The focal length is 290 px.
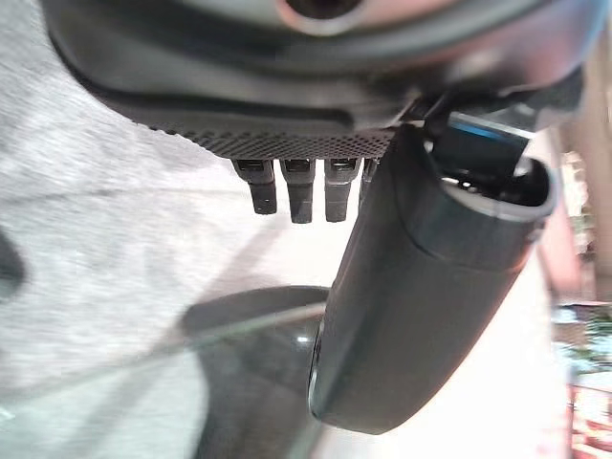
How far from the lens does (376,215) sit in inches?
2.15

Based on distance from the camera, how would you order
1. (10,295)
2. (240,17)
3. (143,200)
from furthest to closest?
(143,200) → (10,295) → (240,17)

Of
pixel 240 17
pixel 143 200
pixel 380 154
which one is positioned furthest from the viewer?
pixel 143 200

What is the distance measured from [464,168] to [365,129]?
22 millimetres

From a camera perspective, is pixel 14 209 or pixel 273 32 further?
pixel 14 209

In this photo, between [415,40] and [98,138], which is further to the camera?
[98,138]

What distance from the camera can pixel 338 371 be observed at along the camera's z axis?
2.81 inches

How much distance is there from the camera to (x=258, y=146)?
0.083 meters

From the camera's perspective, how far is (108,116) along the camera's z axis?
0.412 metres

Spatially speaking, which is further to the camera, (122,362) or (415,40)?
(122,362)

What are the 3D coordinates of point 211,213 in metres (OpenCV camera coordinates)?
(-0.187, -0.050, 0.500)

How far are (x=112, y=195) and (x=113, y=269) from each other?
0.343 ft

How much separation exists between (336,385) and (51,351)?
18.35 inches

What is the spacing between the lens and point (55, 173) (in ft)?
1.230

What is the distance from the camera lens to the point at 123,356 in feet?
1.363

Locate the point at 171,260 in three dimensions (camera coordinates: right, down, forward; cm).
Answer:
(-23.5, 2.8, 45.8)

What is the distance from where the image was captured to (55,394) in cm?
36.7

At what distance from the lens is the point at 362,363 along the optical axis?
0.066 m

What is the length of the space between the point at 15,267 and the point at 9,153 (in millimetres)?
138

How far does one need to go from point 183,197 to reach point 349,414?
47.0cm

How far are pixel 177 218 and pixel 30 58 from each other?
0.860 ft

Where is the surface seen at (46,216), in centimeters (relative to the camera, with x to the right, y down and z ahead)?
(-34.9, -3.4, 36.8)

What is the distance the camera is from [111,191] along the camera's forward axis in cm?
41.2
